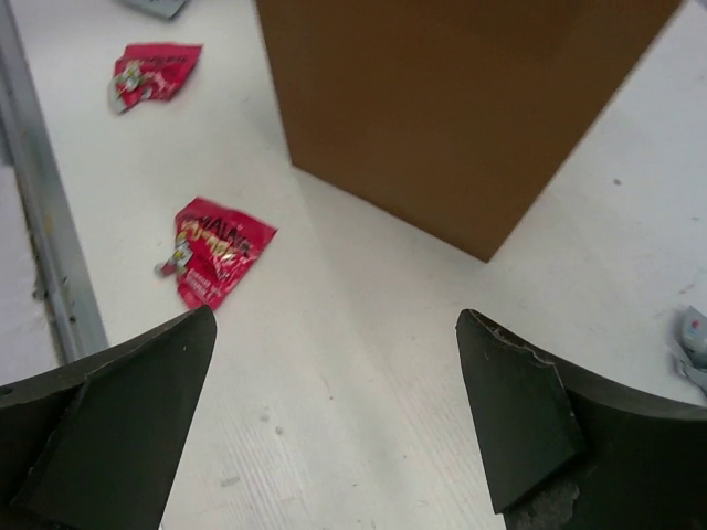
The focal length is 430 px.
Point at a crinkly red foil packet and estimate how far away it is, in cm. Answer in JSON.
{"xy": [219, 242], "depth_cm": 38.2}
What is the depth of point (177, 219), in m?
0.39
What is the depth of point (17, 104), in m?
0.47
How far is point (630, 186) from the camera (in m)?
0.40
